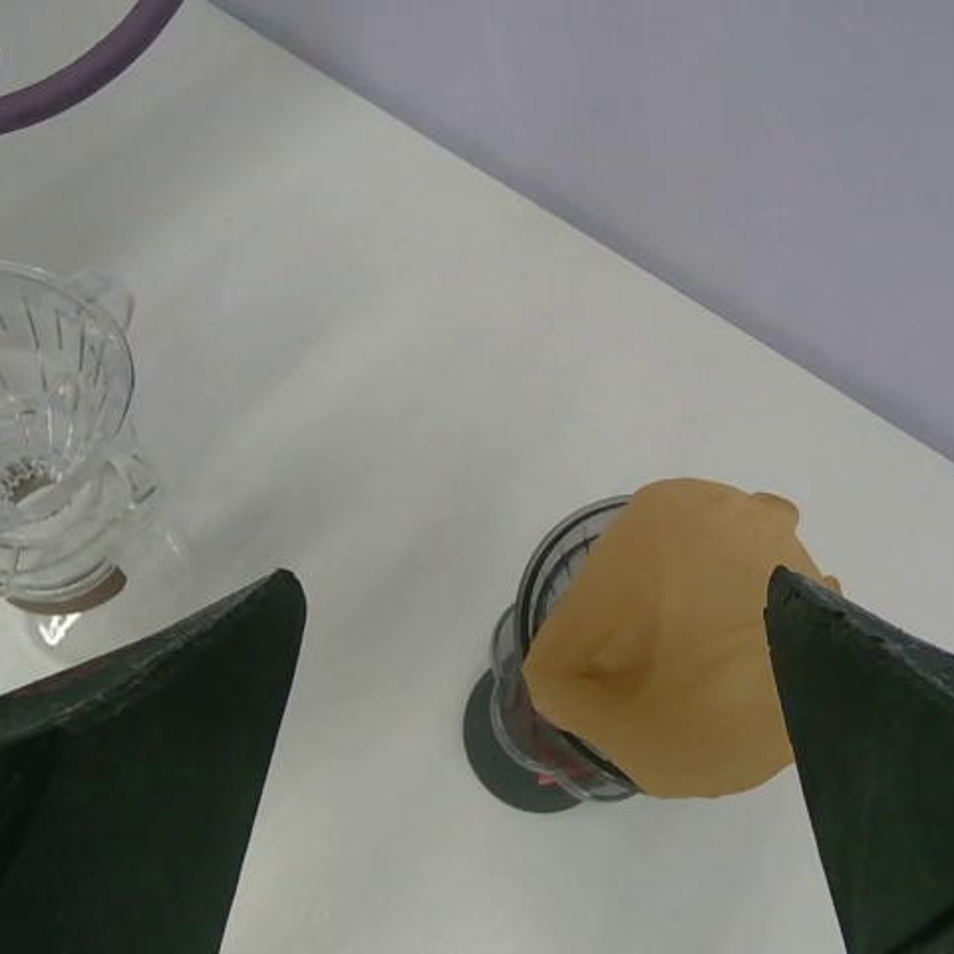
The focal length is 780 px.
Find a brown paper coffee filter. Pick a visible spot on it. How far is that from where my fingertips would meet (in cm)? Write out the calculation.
Where the fingertips would meet: pixel (534, 589), depth ≈ 14.9 cm
Brown paper coffee filter: pixel (648, 660), depth ≈ 23.0 cm
Ahead = object depth - fingertip depth = 23.0 - 14.9 = 8.1 cm
Right of the fingertips ≈ 3.2 cm
Down from the fingertips ≈ 3.2 cm
Total distance = sqrt(ahead^2 + right^2 + down^2) = sqrt(8.1^2 + 3.2^2 + 3.2^2) = 9.3 cm
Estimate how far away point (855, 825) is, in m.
0.108
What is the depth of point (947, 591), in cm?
56.2
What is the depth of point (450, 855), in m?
0.408
